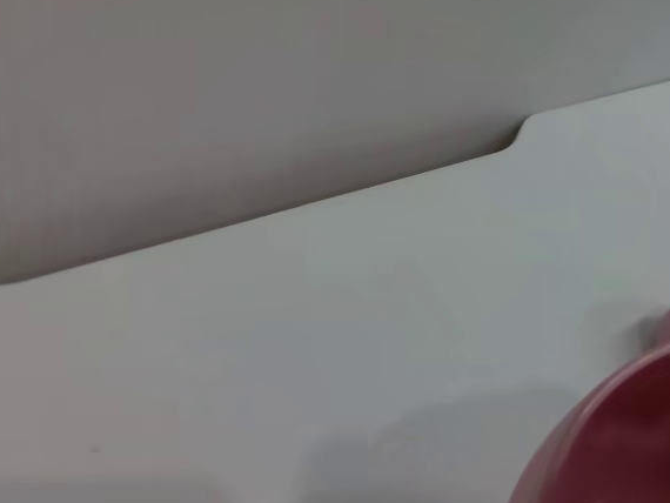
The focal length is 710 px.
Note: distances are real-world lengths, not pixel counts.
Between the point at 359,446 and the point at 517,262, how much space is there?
0.496 feet

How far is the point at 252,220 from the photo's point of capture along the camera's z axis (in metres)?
0.369

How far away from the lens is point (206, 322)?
31.7 cm

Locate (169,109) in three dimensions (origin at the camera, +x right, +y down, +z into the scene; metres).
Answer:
(-0.073, -0.063, 0.317)

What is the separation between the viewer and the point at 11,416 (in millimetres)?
268

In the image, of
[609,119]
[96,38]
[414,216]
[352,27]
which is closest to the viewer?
[96,38]

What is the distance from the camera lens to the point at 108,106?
0.299 m

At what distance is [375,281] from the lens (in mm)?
357

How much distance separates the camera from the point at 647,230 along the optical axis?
0.436 metres

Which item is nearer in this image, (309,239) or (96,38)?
(96,38)

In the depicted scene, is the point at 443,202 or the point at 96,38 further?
the point at 443,202

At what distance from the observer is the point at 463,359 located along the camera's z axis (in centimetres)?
33.6

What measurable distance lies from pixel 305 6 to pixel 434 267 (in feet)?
0.476

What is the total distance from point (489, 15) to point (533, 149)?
4.23 inches

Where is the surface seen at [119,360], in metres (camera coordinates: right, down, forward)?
(-0.089, 0.045, 0.295)

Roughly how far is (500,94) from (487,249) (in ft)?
0.387

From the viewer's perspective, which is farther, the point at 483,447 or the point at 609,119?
the point at 609,119

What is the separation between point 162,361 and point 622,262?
10.32 inches

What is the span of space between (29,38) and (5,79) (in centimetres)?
1.9

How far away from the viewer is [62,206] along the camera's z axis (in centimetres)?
32.3

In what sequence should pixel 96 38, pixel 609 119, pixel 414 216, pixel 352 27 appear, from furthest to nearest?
pixel 609 119
pixel 414 216
pixel 352 27
pixel 96 38

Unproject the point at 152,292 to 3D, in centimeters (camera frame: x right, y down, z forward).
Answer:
(-8.2, 1.8, 32.2)

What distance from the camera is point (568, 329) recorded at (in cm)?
36.5
